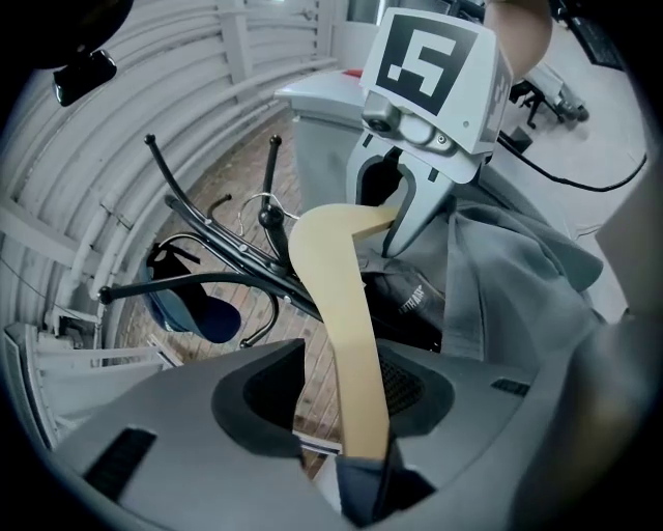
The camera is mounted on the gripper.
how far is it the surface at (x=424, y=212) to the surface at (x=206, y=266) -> 92.4 centimetres.
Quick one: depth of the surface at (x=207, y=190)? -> 83.4 centimetres.
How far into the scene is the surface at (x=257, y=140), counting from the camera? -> 104.0 centimetres.
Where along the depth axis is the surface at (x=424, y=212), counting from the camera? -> 11.6 centimetres.
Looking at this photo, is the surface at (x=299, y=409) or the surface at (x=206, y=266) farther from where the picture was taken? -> The surface at (x=206, y=266).
